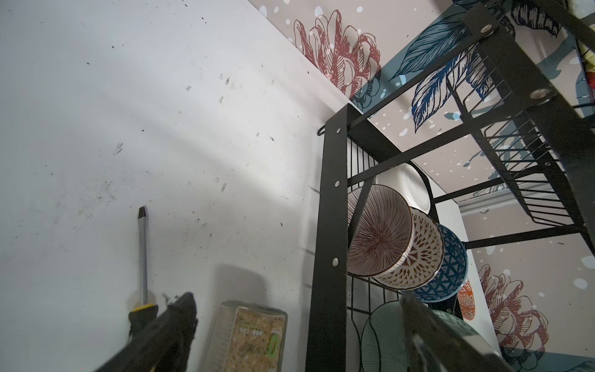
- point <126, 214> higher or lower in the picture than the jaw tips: higher
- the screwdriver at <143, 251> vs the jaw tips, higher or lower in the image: higher
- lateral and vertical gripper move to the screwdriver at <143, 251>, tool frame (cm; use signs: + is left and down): [+12.6, +3.9]
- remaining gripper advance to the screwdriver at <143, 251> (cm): 7.1
